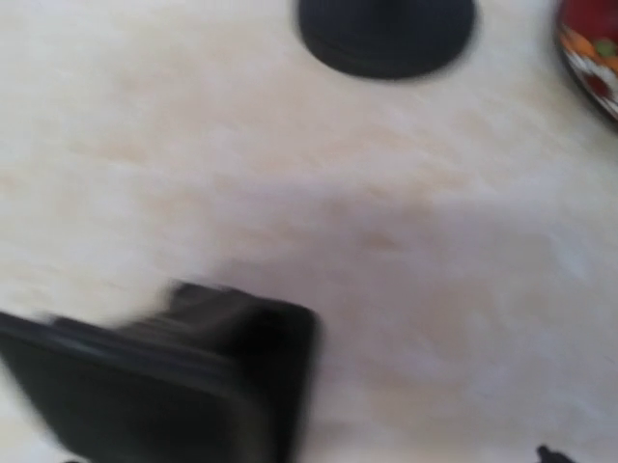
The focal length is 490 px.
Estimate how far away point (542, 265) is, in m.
0.219
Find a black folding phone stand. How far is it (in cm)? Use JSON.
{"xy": [200, 381], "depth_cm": 9.6}
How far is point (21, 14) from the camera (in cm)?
32.0
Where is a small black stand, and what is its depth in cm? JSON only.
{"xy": [379, 39], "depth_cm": 26.6}
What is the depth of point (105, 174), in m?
0.254
